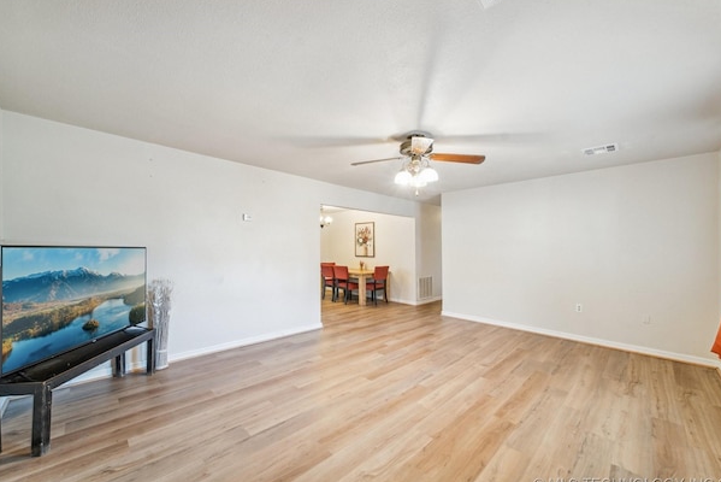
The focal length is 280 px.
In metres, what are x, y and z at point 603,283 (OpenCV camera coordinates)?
(3.48, 0.61, 3.92)

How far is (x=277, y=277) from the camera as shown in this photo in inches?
171

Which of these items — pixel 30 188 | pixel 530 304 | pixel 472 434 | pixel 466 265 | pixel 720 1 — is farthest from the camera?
pixel 466 265

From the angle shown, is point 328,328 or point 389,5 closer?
point 389,5

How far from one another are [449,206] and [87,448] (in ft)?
18.5

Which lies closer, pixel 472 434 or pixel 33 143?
pixel 472 434

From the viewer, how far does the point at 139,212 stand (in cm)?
319

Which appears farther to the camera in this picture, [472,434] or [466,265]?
[466,265]

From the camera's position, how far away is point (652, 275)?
11.7 feet

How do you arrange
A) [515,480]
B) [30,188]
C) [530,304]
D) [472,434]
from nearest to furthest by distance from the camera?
[515,480], [472,434], [30,188], [530,304]

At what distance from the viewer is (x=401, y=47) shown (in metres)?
1.60

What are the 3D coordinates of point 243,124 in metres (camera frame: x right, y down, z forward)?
(-1.08, -1.08, 2.67)

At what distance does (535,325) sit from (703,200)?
2585mm

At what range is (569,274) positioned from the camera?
422cm

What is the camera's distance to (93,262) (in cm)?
256

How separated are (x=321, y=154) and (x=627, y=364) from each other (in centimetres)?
442

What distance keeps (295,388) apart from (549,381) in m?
2.59

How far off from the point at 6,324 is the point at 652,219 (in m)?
6.36

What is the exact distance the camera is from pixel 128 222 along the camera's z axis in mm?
3132

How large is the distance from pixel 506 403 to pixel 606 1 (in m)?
2.80

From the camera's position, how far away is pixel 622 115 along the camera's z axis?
232 cm

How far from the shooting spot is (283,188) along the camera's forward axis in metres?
4.36

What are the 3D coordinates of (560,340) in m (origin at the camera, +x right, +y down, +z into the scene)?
(3.00, 1.49, 4.14)
